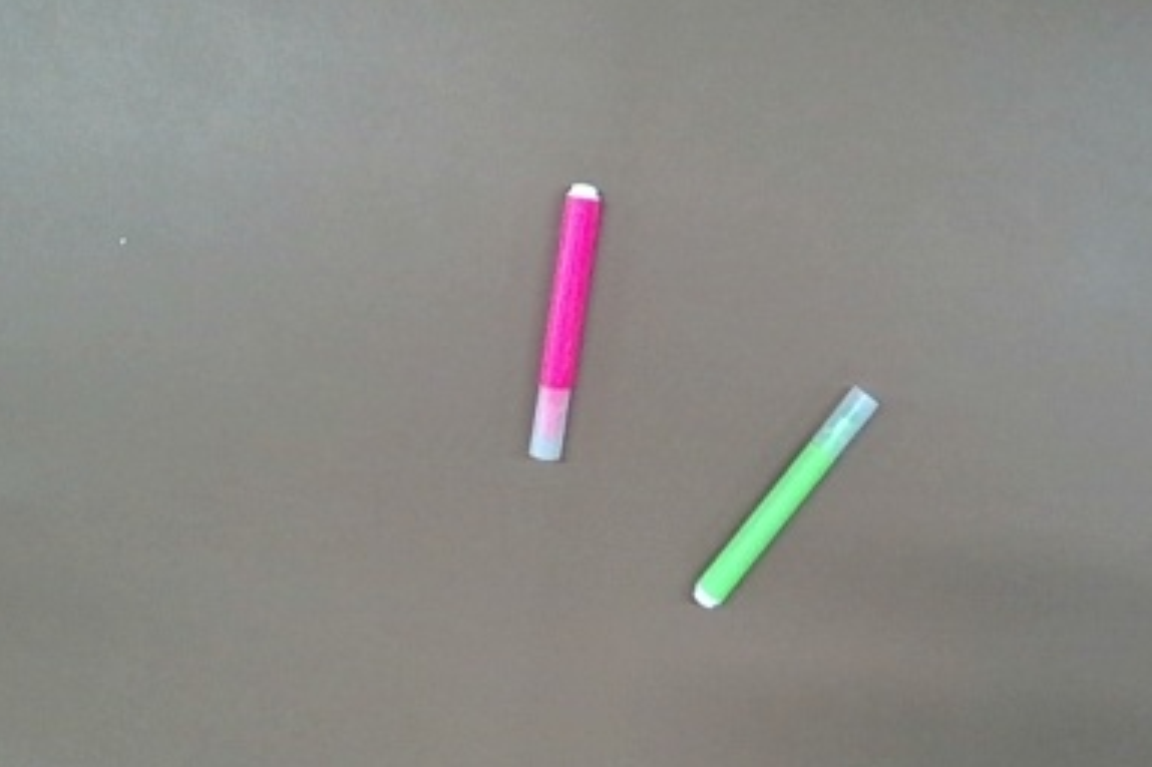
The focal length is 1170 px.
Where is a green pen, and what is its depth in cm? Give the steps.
Pixel: (825, 449)
Edges: (700, 604), (867, 395)
Size in the image = √((867 − 700)² + (604 − 395)²) = 268 px
Actual size ≈ 13.3 cm
Distance = focal length × actual size / size in the image = 1170 × 13.3 / 268 = 58.1 cm
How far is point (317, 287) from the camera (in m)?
0.564
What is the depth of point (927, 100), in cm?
54.7
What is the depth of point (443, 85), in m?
0.546
